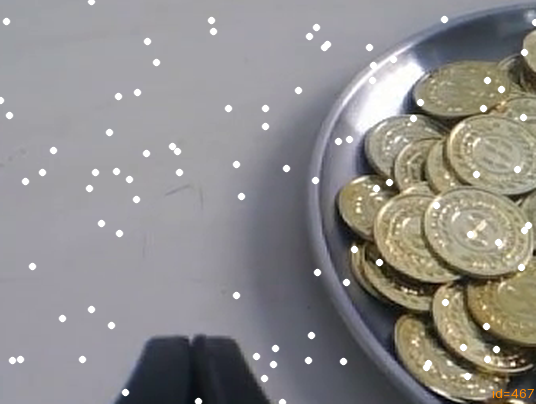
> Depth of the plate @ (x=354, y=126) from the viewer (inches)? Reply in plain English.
About 11.4 inches from the camera.
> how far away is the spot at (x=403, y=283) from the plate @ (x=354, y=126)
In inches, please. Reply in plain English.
It comes to 2.7 inches.
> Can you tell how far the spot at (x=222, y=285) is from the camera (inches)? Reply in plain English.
It's roughly 10.1 inches from the lens.
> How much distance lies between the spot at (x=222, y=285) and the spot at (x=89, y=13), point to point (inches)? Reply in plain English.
Roughly 6.3 inches.
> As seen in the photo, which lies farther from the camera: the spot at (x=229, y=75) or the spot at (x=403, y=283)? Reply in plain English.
It's the spot at (x=229, y=75).
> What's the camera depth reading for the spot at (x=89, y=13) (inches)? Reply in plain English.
It's about 13.8 inches away.
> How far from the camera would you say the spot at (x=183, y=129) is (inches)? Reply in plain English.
About 11.9 inches.
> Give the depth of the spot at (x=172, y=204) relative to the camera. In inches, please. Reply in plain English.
Looks like 11.0 inches.
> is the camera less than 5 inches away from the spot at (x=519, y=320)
No
